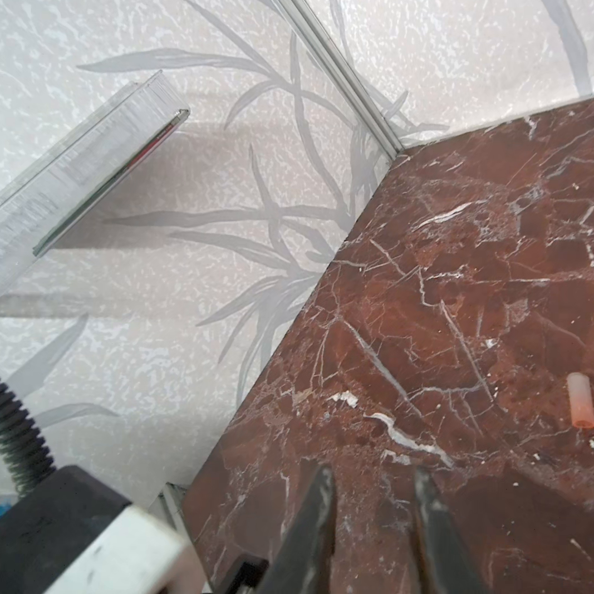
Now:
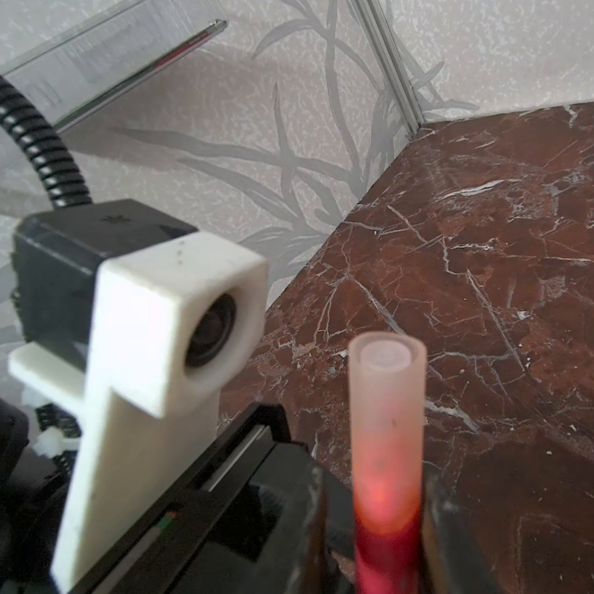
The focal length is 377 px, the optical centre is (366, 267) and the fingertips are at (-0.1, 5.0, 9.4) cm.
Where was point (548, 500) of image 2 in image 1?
[515, 533]
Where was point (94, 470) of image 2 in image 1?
out of view
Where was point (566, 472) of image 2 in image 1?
[531, 503]
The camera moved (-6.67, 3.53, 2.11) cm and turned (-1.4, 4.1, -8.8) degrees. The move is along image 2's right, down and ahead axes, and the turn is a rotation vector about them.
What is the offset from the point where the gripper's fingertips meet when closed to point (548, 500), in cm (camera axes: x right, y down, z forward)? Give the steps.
In image 1: (515, 533)
Lens distortion: small
Without the rotation = (515, 533) rotated by (1.4, -4.1, 8.8) degrees = (443, 531)
Shift in x = 443 - 548 = -105 px
Pixels from centre = 443 - 366 = 77 px
Depth = (focal length × move right - pixels from centre × move ahead) / shift = (377 × (-6.67) - 77 × 2.11) / (-105) = (-2514.59 - 162.47) / (-105) = -2677.06 / (-105) = 25.5 cm
Right of the camera ≈ 12.4 cm
Down from the camera ≈ 14.8 cm
Offset = (right, down, depth) - fingertips = (12.4, 14.8, 25.5) - (-0.1, 5.0, 9.4) = (12.5, 9.8, 16.1) cm
Between the fingers? no
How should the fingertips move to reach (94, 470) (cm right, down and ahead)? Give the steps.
In image 1: out of view, so can't triangulate
Depth ≈ 8.3 cm
Right of the camera ≈ -6.0 cm
Down from the camera ≈ 4.2 cm
Offset = (right, down, depth) - fingertips = (-6.0, 4.2, 8.3) - (-0.1, 5.0, 9.4) = (-5.9, -0.8, -1.1) cm
Between the fingers? no
